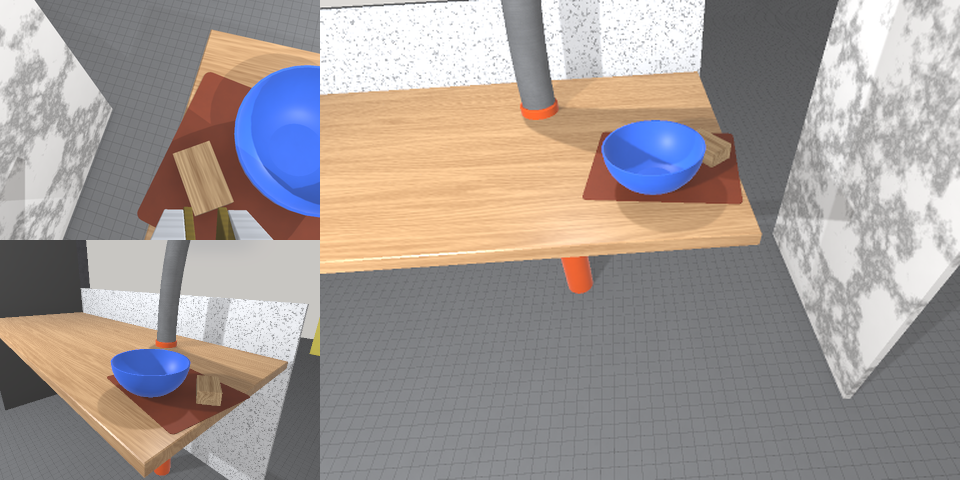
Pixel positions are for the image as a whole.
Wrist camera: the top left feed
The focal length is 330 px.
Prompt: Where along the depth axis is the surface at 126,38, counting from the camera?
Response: 130.7 cm.

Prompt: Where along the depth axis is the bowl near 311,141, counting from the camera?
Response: 43.9 cm.

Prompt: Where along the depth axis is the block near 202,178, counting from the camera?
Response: 41.3 cm.

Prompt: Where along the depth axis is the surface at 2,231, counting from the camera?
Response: 74.2 cm.

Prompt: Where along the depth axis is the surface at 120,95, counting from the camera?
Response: 123.3 cm.

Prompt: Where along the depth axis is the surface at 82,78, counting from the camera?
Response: 91.4 cm.

